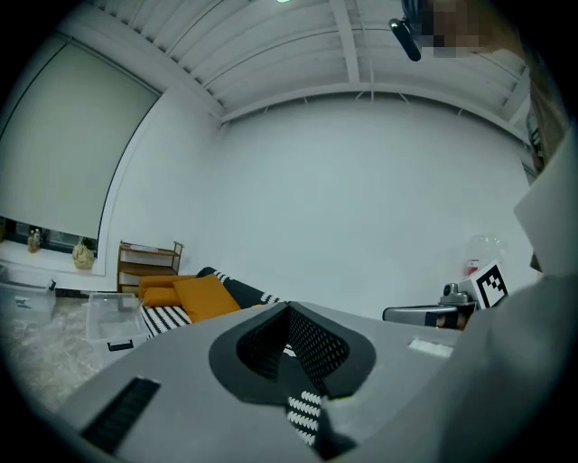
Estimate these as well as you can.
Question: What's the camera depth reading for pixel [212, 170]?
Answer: 5 ft

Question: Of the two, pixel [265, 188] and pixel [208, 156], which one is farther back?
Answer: Pixel [208, 156]

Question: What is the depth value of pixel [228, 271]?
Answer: 4 ft

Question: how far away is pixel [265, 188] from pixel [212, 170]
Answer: 3 ft

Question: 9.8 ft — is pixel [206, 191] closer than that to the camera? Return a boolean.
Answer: True

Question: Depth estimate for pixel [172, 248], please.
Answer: 5 ft

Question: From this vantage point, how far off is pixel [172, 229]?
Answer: 5 ft

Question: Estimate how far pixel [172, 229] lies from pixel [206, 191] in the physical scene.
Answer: 2 ft

